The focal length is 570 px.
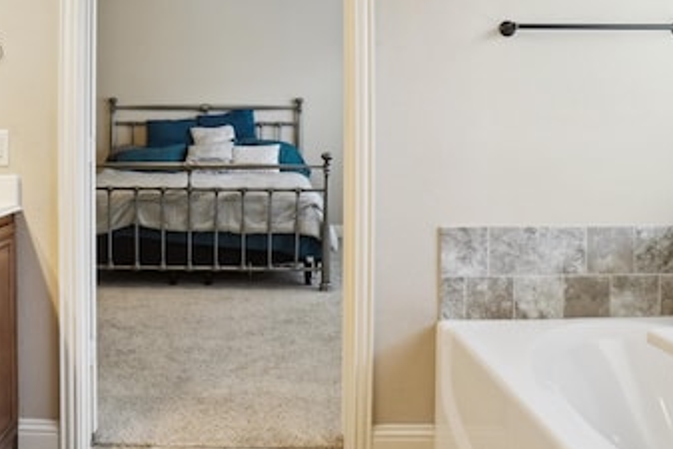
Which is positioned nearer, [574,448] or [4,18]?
[574,448]

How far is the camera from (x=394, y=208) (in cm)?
203

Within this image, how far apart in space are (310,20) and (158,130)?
1.92 metres

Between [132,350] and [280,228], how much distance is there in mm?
1428

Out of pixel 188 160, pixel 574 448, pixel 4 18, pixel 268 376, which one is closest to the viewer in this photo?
pixel 574 448

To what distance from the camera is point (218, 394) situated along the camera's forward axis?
2518 mm

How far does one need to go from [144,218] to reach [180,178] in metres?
0.41

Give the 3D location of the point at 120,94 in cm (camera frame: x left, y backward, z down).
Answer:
(222, -548, -133)

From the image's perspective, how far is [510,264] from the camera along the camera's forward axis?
2.12m

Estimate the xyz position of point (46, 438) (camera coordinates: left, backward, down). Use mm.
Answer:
(1008, -1931, 738)

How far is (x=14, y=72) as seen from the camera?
1757 millimetres

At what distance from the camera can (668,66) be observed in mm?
2130

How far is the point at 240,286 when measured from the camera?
13.7ft

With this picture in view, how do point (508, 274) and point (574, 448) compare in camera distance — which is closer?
point (574, 448)

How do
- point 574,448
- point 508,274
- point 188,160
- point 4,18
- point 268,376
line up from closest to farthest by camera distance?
point 574,448
point 4,18
point 508,274
point 268,376
point 188,160

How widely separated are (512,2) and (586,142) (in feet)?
1.78

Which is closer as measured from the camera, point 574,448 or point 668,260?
point 574,448

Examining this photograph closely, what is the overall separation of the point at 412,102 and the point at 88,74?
3.70 feet

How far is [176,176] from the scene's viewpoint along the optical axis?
4129 mm

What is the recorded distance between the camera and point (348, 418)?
6.90 ft

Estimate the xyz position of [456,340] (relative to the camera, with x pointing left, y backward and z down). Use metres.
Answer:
(-0.36, -1.96, 0.35)

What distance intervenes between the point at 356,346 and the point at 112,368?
1.32 metres

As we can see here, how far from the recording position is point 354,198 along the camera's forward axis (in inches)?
78.7
